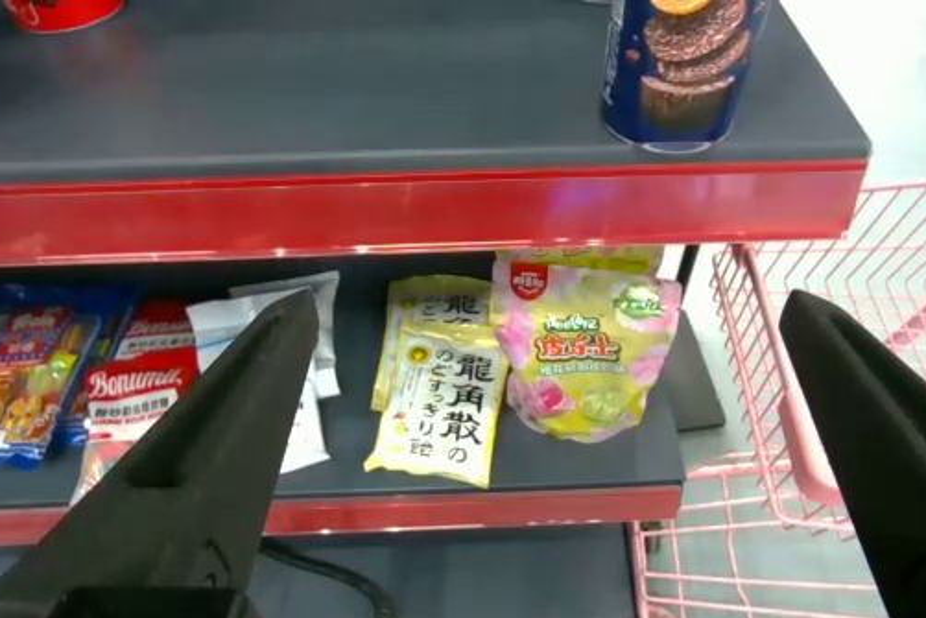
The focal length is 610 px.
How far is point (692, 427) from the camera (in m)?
1.172
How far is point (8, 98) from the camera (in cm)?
33.9
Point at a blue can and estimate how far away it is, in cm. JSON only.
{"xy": [679, 39], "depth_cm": 24.8}
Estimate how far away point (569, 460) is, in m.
0.642
